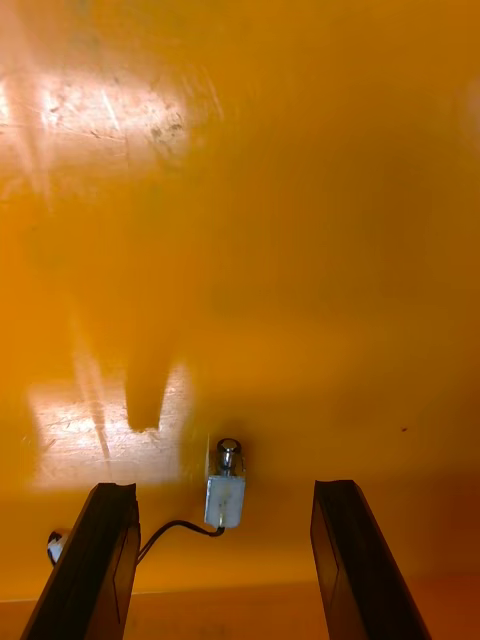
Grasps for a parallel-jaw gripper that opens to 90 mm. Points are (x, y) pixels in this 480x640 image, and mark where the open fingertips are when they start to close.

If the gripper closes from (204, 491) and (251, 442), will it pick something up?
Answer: No

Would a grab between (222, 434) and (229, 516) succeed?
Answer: No

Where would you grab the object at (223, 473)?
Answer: [[170, 476], [280, 479]]

